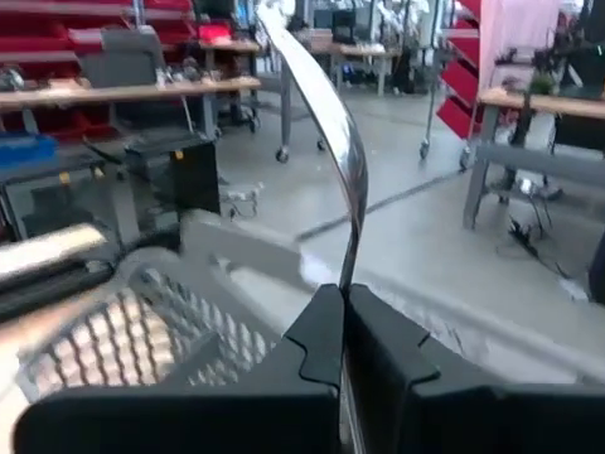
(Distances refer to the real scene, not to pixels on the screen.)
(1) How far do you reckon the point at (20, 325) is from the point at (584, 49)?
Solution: about 2.87 m
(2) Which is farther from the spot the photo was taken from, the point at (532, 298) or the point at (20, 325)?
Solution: the point at (532, 298)
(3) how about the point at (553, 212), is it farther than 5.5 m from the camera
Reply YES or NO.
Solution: NO
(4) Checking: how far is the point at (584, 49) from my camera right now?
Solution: about 2.28 m
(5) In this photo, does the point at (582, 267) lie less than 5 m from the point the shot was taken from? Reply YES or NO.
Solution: YES
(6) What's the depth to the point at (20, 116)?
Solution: about 2.78 m
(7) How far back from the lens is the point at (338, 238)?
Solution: about 2.36 m
